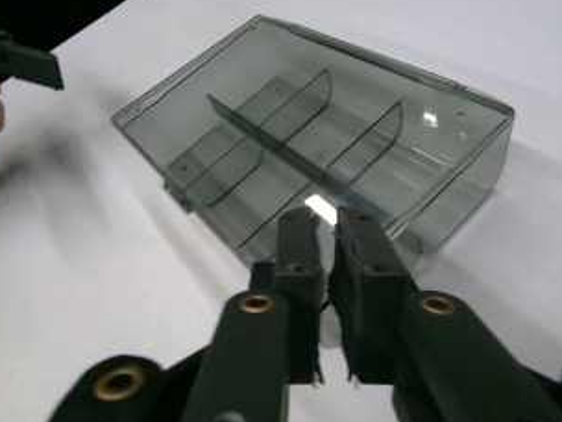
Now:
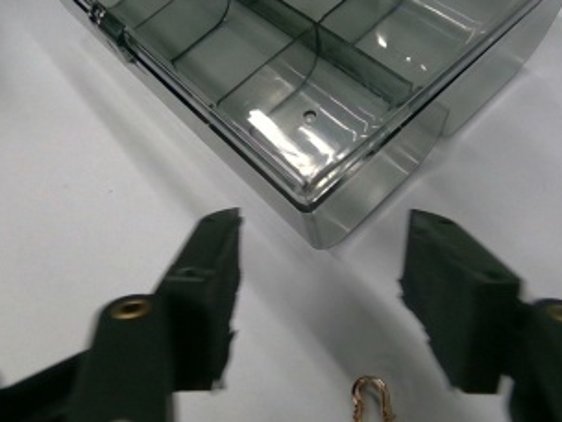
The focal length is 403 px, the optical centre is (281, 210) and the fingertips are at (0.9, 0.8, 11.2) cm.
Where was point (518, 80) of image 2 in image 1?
[491, 200]
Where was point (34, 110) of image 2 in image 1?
[123, 237]
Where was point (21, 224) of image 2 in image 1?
[112, 328]
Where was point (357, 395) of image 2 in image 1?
out of view
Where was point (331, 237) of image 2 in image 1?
[332, 338]
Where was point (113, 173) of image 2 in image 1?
[178, 286]
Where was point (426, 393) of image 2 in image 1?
out of view
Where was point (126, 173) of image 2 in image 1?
[188, 286]
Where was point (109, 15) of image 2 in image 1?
[175, 185]
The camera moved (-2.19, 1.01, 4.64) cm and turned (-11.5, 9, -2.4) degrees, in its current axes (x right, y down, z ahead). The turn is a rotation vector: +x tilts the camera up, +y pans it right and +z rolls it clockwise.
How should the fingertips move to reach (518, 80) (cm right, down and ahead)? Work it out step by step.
In image 1: (491, 200)
Lens distortion: small
Without the rotation = (491, 200) rotated by (11.5, -9, 2.4) degrees = (421, 128)
Parallax in x = 421 − 518 = -97 px
Pixels from centre = 421 − 281 = 140 px
Depth = (focal length × move right − pixels from centre × move ahead) / parallax = (403 × (-2.19) − 140 × 4.64) / (-97) = (-882.57 − 649.6) / (-97) = -1532.17 / (-97) = 15.8 cm
Right of the camera = (x − centre x) × depth / focal length = (518 − 281) × 15.8 / 403 = 9.3 cm
Down from the camera = (y − centre y) × depth / focal length = (80 − 210) × 15.8 / 403 = -5.1 cm
From the fingertips = (right, down, depth) − fingertips = (9.3, -5.1, 15.8) − (0.9, 0.8, 11.2) = (8.4, -5.9, 4.6) cm
Would the fingertips close on that exact spot? no
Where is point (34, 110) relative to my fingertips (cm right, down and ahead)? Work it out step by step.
In image 1: (123, 237)
Lens distortion: small
Without the rotation = (123, 237) rotated by (11.5, -9, 2.4) degrees = (43, 146)
Parallax in y = 146 − 110 = 36 px
Pixels from centre = 146 − 210 = -64 px
Depth = (focal length × move down − pixels from centre × move ahead) / parallax = (403 × 1.01 − (-64) × 4.64) / 36 = (407.03 − (-296.96)) / 36 = 703.99 / 36 = 19.6 cm
Right of the camera = (x − centre x) × depth / focal length = (34 − 281) × 19.6 / 403 = -12.0 cm
Down from the camera = (y − centre y) × depth / focal length = (110 − 210) × 19.6 / 403 = -4.9 cm
From the fingertips = (right, down, depth) − fingertips = (-12.0, -4.9, 19.6) − (0.9, 0.8, 11.2) = (-12.9, -5.7, 8.4) cm
Would the fingertips close on that exact spot? no
